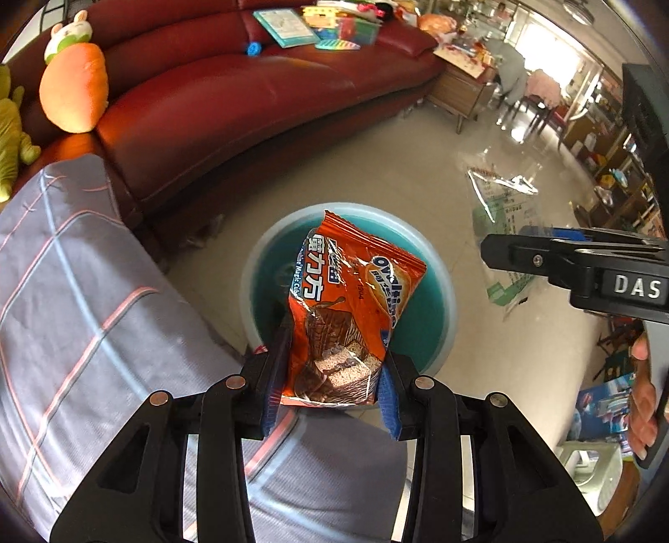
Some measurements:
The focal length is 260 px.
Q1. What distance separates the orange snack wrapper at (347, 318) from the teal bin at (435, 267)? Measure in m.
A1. 0.230 m

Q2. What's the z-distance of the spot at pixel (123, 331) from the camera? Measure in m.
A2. 0.141 m

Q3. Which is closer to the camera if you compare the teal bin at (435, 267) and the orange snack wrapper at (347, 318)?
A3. the orange snack wrapper

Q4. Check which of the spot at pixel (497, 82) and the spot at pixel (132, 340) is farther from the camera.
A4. the spot at pixel (497, 82)

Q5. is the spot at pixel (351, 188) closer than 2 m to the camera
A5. yes

